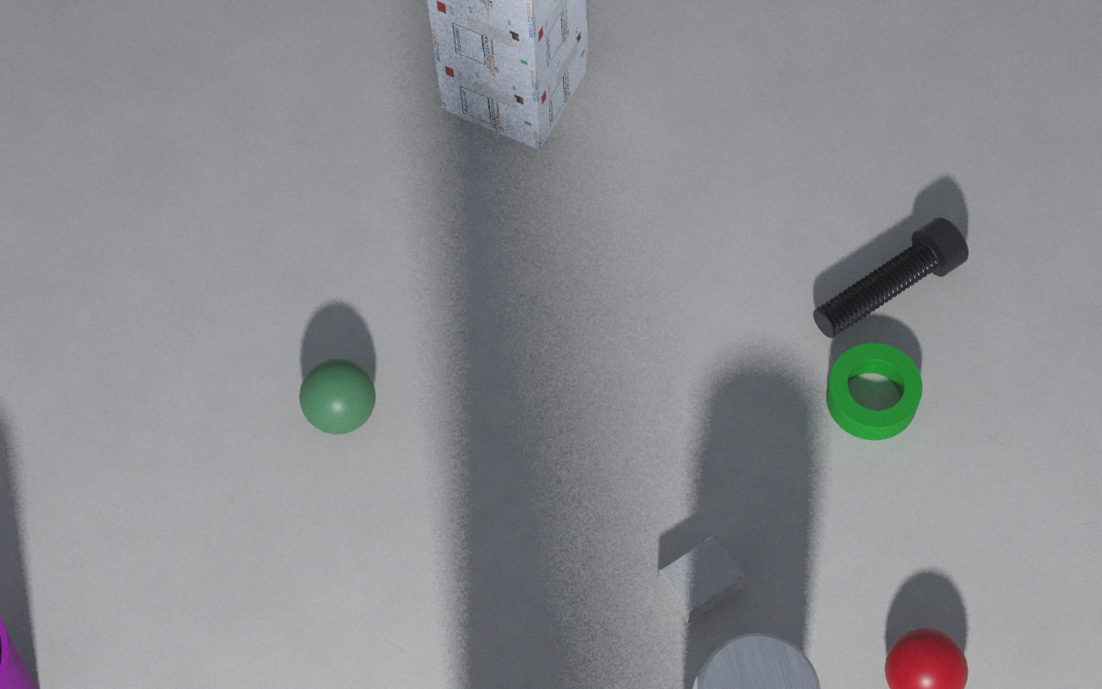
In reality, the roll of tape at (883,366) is 5.1 cm wide.
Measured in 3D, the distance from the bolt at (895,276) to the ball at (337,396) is 32.6 cm.
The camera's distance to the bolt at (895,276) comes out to 108.4 cm.
